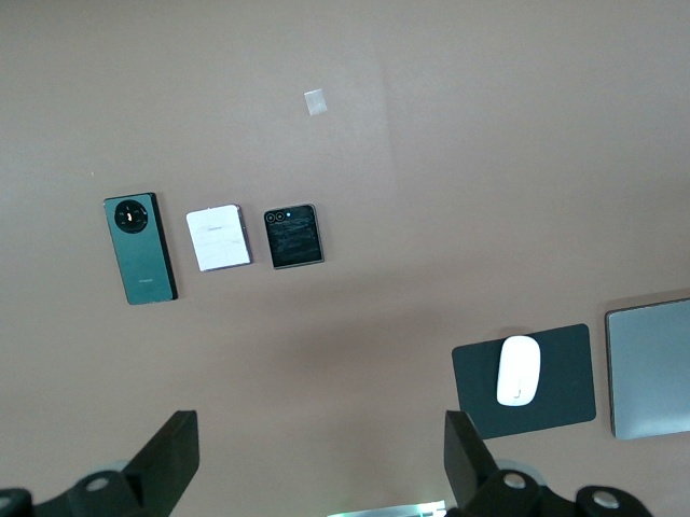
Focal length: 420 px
In camera coordinates, the point at (71, 87) has a depth of 21.8 inches.
In camera coordinates, the point at (238, 449) has a depth of 26.2 inches.
In camera coordinates, the point at (597, 88) has a depth of 21.6 inches.
In camera coordinates, the point at (190, 131) has a depth of 22.3 inches.
In camera coordinates, the point at (583, 323) has a depth of 24.3 inches.
